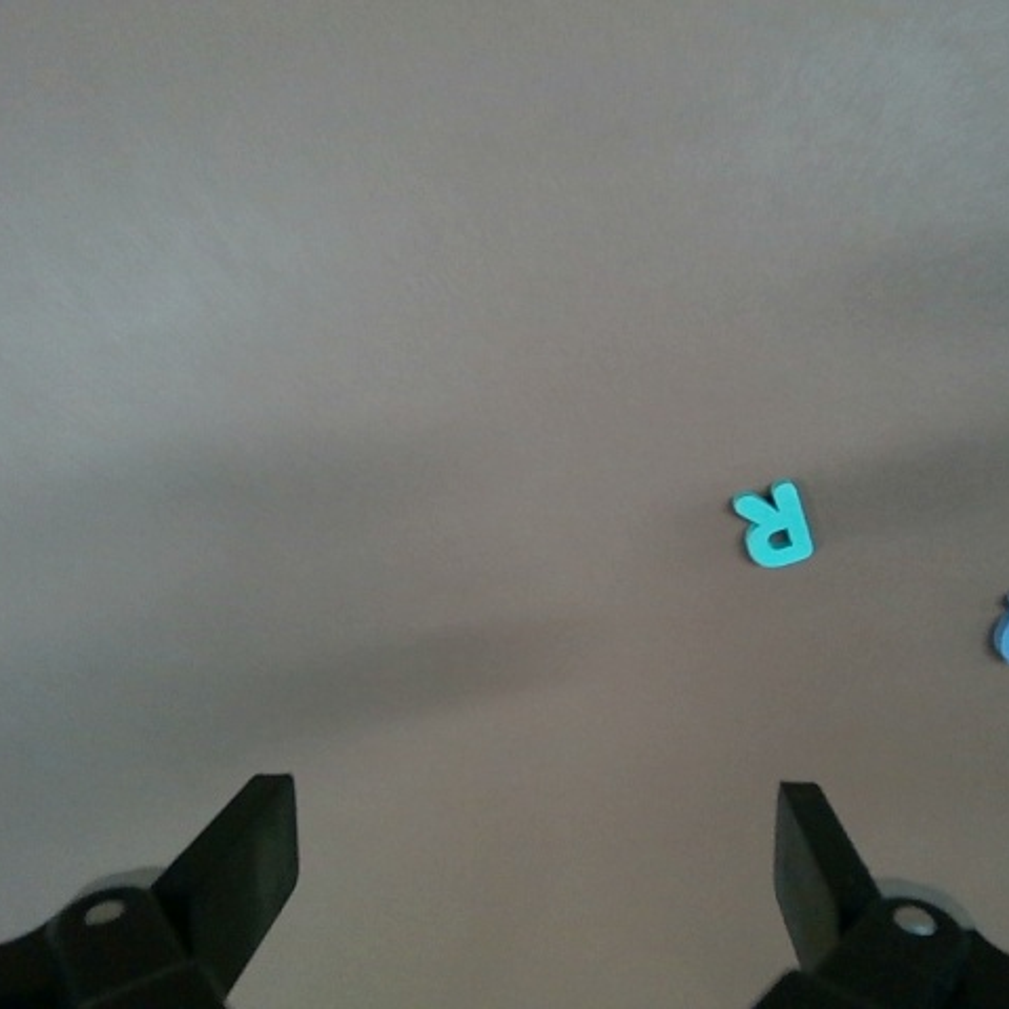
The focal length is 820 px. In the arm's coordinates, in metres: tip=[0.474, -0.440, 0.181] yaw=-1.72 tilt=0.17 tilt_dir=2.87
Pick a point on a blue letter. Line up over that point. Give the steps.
Blue letter: at (780, 534)
Going straight down, the gripper lands at: (573, 548)
Offset right in the image ≈ 0.087 m
Offset up in the image ≈ 0.006 m
Image right, in the arm's axes = (cos(yaw), sin(yaw)) = (cos(-1.72), sin(-1.72)) = (-0.149, -0.989)
Image up, in the arm's axes = (-sin(yaw), cos(yaw)) = (0.989, -0.149)
Move = offset right * image right + offset up * image up = 0.087 * (-0.149, -0.989) + 0.006 * (0.989, -0.149) = (-0.007, -0.087) m
Goal = tip + move = (0.474, -0.440) + (-0.007, -0.087) = (0.467, -0.527) m
Length of the move = sqrt((-0.007)^2 + (-0.087)^2) = 0.087 m
Already lined up (within 0.02 m)? 0.087 >= 0.02, so no
